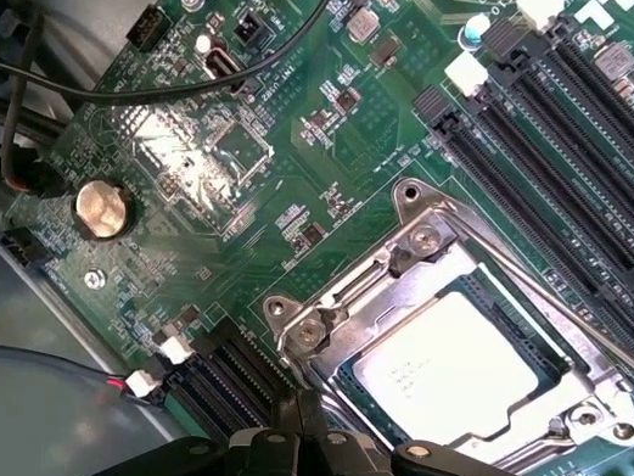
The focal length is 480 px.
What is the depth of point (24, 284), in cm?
17.9
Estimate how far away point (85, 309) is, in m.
0.185
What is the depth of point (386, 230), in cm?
14.6
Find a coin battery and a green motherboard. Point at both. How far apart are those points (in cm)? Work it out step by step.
Coin battery: pixel (102, 210), depth ≈ 16.6 cm
Green motherboard: pixel (236, 160), depth ≈ 15.4 cm
Difference in the image plane ≈ 4.9 cm
Depth difference = 16.6 − 15.4 = 1.2 cm
Total distance = √(difference in the image plane² + depth difference²) = √(4.9² + 1.2²) = 5.0 cm
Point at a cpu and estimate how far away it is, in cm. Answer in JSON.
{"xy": [453, 367], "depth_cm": 14.3}
